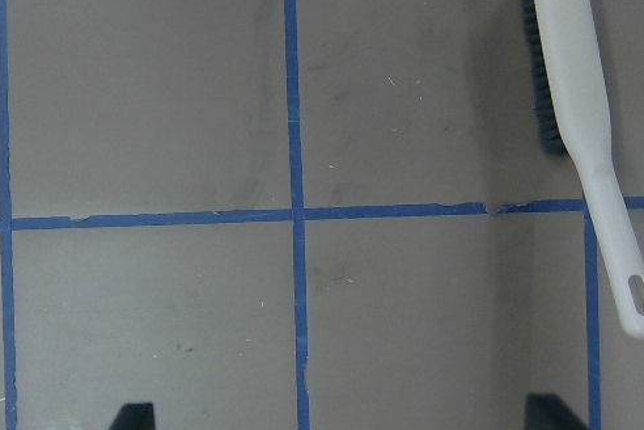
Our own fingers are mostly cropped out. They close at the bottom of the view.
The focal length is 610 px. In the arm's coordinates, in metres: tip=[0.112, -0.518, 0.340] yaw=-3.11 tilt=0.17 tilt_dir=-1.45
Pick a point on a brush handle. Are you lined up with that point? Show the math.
Brush handle: at (632, 289)
Going straight down, the gripper lands at: (317, 291)
Error right in the image ~ 0.214 m
Error up in the image ~ 0.005 m
Image right, in the arm's axes = (cos(yaw), sin(yaw)) = (cos(-3.11), sin(-3.11)) = (-1.000, -0.032)
Image up, in the arm's axes = (-sin(yaw), cos(yaw)) = (0.032, -1.000)
Move = error right * image right + error up * image up = 0.214 * (-1.000, -0.032) + 0.005 * (0.032, -1.000) = (-0.214, -0.012) m
Goal = tip + move = (0.112, -0.518) + (-0.214, -0.012) = (-0.102, -0.530) m
Length of the move = sqrt((-0.214)**2 + (-0.012)**2) = 0.214 m
Lined up (within 0.02 m)? 0.214 >= 0.02, so no
